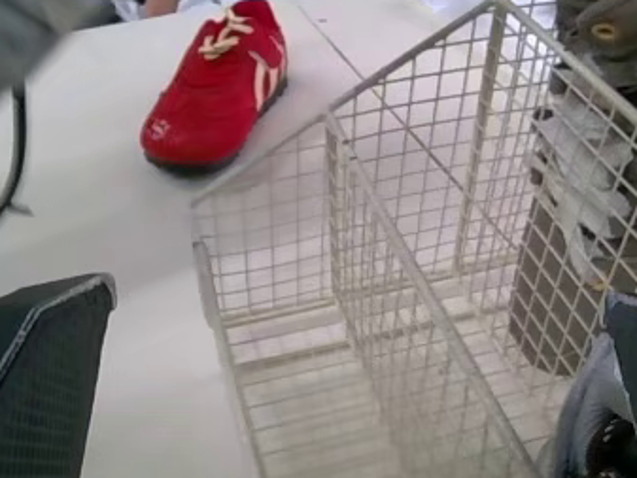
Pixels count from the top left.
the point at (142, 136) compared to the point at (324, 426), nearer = point at (324, 426)
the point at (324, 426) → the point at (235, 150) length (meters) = 0.237
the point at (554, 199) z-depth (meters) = 0.288
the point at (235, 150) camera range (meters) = 0.521
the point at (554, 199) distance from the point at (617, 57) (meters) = 0.067
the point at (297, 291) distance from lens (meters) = 0.414
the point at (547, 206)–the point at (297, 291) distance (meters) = 0.163
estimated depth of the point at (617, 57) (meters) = 0.236
